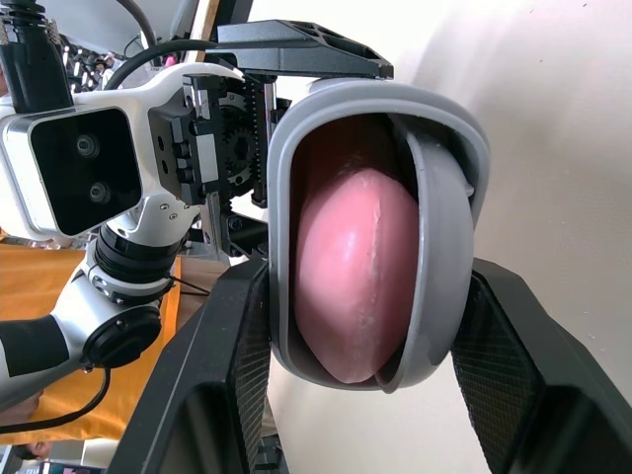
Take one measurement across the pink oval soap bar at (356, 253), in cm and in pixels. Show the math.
Actual size ≈ 4.0 cm
Endpoints: (348, 382), (362, 169)
Size in the image = √((362 - 348)² + (382 - 169)²) = 213 px
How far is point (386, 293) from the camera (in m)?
0.065
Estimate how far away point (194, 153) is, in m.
0.138
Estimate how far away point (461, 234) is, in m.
0.065
